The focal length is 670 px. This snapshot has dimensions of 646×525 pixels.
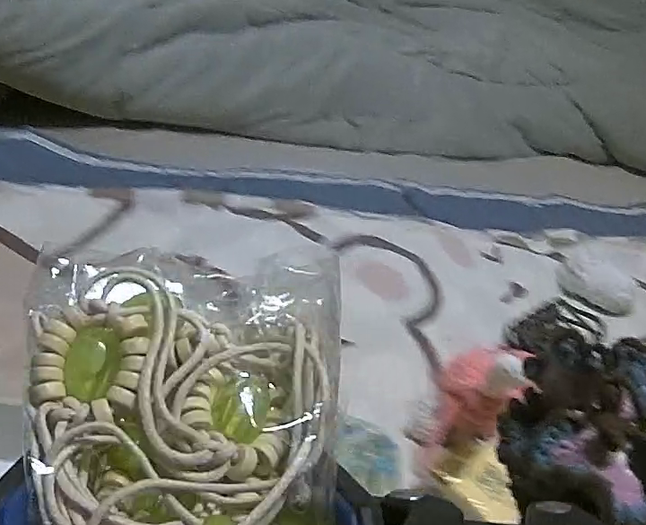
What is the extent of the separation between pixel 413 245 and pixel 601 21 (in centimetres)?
76.6

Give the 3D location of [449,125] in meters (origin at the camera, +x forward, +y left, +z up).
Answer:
(0.831, -0.164, 0.172)

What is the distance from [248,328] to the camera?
0.462 ft

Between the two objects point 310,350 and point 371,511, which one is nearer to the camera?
point 371,511

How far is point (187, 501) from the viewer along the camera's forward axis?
0.12 m

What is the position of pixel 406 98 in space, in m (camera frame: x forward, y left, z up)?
(0.809, -0.108, 0.200)

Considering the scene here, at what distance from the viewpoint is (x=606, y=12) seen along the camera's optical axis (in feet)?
3.60

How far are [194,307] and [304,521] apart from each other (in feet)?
0.17

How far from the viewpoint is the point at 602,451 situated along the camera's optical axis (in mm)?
232

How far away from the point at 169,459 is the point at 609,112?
0.96 metres

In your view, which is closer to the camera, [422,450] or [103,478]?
[103,478]

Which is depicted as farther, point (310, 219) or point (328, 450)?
point (310, 219)

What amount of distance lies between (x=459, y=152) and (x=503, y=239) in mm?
202

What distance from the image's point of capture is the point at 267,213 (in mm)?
586

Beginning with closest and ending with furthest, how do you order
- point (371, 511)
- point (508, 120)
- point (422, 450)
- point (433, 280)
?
point (371, 511) < point (422, 450) < point (433, 280) < point (508, 120)

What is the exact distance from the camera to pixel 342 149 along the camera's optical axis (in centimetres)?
78.6

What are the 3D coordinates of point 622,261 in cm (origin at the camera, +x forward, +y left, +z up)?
(70.5, -34.0, 0.6)

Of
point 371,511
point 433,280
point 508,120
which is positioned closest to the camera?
point 371,511

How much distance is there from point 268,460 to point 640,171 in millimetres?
1017

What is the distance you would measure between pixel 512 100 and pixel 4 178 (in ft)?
2.11

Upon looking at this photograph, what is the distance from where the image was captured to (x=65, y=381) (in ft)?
0.41

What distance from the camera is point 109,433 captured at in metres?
0.12

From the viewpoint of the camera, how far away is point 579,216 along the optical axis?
2.545 ft
